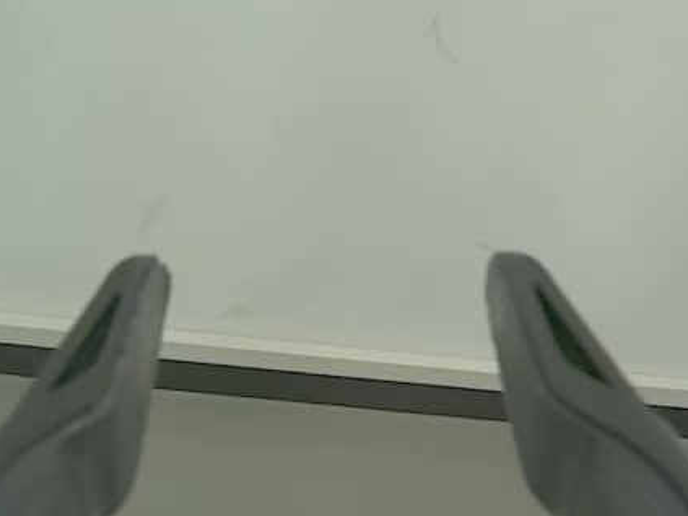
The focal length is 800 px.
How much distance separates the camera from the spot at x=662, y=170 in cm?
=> 63.3
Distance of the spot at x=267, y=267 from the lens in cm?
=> 68.0
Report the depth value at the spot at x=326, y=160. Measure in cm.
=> 61.9
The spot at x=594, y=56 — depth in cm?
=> 57.7
